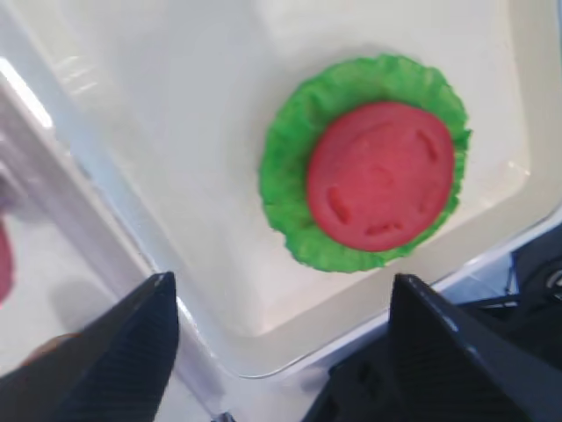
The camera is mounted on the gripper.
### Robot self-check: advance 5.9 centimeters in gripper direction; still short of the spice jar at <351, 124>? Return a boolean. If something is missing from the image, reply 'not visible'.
not visible

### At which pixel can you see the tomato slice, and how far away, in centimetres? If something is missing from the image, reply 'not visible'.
<379, 177>, 21 centimeters

